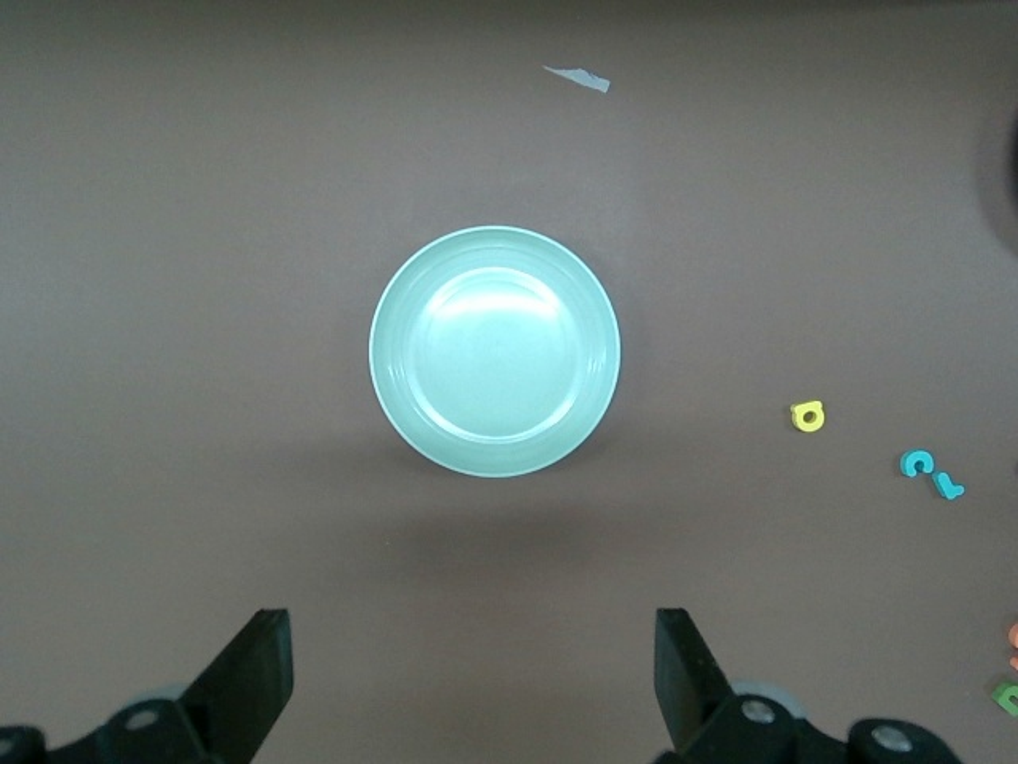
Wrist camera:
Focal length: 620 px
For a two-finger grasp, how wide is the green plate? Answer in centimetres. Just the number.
19.8

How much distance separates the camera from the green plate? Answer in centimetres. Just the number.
50.6

